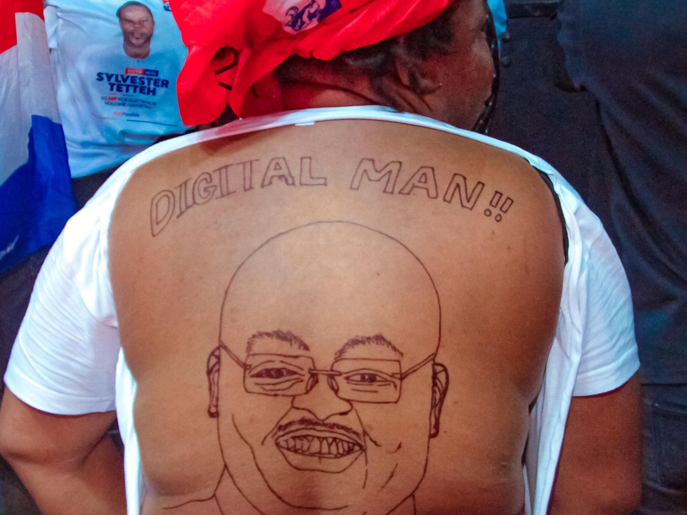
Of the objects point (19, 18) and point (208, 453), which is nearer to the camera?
point (208, 453)

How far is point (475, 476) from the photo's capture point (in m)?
0.65

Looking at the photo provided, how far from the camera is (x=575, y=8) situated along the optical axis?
1143mm

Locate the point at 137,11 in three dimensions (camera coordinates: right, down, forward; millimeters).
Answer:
(-481, -574, 1503)

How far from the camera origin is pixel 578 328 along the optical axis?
73 cm

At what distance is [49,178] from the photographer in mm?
1200

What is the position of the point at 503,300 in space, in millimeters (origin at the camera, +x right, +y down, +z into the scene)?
(158, 42, 649)

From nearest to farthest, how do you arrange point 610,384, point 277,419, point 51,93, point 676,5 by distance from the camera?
point 277,419
point 610,384
point 676,5
point 51,93

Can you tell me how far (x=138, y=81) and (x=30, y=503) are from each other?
3.07 feet

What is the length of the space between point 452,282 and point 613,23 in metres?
0.68

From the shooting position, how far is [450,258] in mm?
644

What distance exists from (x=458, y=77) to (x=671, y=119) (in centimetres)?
44

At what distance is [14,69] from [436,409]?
0.94 meters

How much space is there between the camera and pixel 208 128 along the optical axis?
80cm

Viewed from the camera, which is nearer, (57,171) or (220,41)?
(220,41)

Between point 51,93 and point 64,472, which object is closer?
point 64,472

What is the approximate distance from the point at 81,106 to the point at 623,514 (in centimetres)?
134

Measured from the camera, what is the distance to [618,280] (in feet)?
2.50

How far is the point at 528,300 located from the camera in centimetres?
66

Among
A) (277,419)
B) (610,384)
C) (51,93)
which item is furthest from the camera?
(51,93)

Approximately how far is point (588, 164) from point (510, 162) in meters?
0.61

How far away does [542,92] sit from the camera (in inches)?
54.0

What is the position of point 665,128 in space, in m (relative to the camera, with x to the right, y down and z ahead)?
(0.52, -0.21, 1.08)
